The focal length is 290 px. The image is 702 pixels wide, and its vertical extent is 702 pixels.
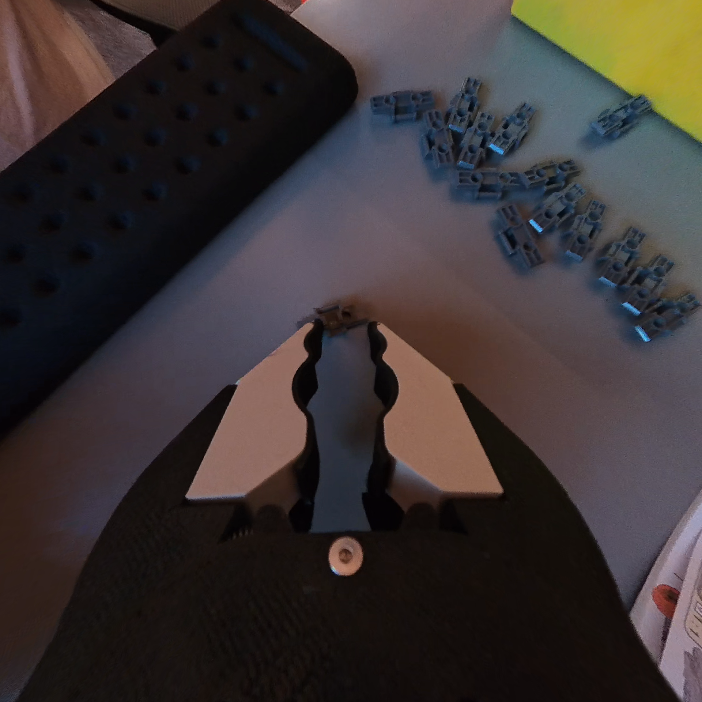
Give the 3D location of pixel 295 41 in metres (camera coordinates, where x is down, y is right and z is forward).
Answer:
(-0.174, -0.031, 0.166)

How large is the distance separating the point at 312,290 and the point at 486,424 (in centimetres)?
11.4

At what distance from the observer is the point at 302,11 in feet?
0.640

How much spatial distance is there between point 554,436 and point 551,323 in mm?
59

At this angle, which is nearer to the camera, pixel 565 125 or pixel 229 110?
pixel 229 110

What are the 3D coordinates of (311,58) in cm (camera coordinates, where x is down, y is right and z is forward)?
(-16.3, -2.2, 16.4)

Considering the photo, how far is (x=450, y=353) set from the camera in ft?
0.516

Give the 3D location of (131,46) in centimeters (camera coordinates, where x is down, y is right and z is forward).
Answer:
(-102.4, -73.6, 98.9)

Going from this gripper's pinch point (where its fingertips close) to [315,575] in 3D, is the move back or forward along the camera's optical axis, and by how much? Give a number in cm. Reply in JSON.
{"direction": "back", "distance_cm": 10.5}

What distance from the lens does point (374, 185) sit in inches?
6.86

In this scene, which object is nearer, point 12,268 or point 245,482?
point 245,482

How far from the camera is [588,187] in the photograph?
17.5 centimetres

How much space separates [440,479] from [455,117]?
203mm

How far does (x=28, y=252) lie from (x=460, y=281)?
21.8 cm

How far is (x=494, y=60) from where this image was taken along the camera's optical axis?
19.0 centimetres

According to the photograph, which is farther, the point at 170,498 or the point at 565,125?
the point at 565,125

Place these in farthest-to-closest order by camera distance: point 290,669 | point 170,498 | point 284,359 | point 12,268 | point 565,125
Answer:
point 565,125
point 12,268
point 284,359
point 170,498
point 290,669

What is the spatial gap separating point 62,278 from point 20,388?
5.5 centimetres

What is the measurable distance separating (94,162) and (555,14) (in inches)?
10.99

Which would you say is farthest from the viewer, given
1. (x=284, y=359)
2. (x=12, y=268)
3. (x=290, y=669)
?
(x=12, y=268)

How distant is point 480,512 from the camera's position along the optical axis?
60 millimetres

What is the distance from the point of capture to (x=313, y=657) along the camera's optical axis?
4.0 centimetres

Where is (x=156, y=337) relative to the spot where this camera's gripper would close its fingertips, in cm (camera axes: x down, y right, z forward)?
(0.6, -10.2, 0.4)

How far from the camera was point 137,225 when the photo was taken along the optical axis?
14.6 cm

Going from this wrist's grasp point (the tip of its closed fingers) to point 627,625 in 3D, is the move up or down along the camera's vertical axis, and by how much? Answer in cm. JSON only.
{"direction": "down", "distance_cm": 5.6}

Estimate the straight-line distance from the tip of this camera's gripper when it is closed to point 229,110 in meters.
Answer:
0.131

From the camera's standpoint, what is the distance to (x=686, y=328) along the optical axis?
16.0 cm
